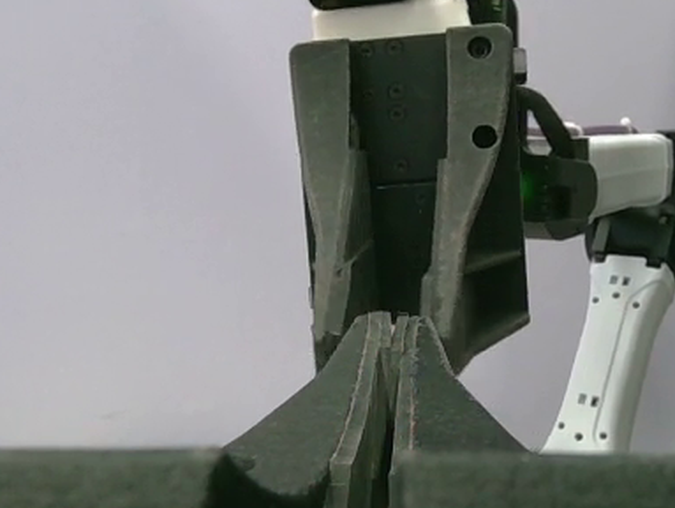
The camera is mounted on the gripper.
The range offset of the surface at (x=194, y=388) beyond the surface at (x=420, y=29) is 25 in.
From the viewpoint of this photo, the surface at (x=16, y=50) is 33 in away.
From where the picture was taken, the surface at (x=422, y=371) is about 4 in away.
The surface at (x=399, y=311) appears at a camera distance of 10 in.
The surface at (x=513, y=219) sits 9 in from the camera.
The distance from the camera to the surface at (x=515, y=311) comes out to 9 in.
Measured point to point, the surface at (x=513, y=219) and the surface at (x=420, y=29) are 3 in apart.
